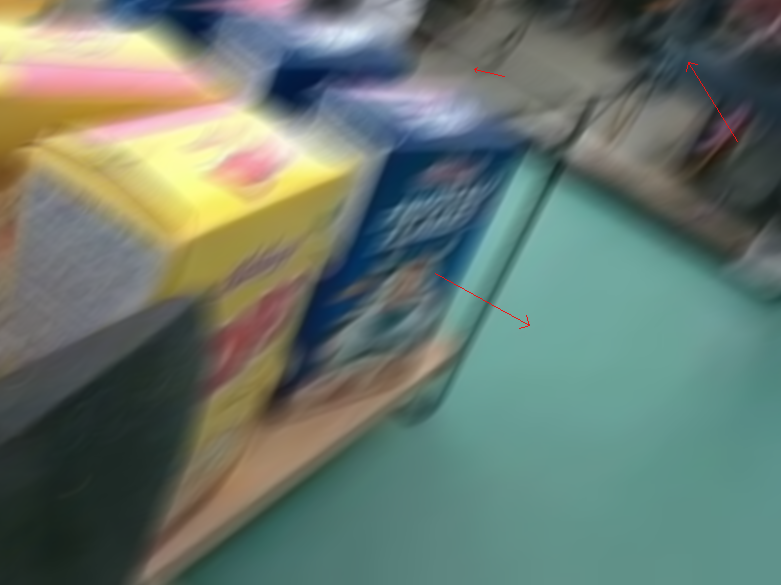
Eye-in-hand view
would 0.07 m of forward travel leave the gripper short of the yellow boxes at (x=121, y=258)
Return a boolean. false
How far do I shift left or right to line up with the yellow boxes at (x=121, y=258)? It comes to 0.072 m left.
